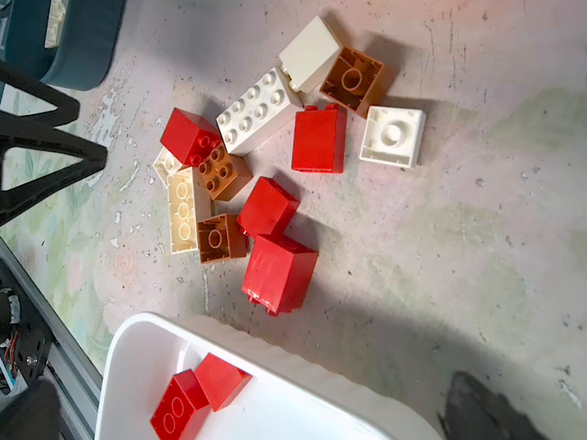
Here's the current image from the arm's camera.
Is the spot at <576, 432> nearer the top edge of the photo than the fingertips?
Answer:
no
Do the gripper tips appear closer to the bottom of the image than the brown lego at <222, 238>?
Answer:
yes
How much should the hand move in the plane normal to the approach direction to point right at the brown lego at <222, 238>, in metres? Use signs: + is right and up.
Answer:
-0.015, -0.093
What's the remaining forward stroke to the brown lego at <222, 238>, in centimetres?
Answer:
18.3
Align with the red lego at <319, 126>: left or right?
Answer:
right
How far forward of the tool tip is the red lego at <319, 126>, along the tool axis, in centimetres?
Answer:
18.7
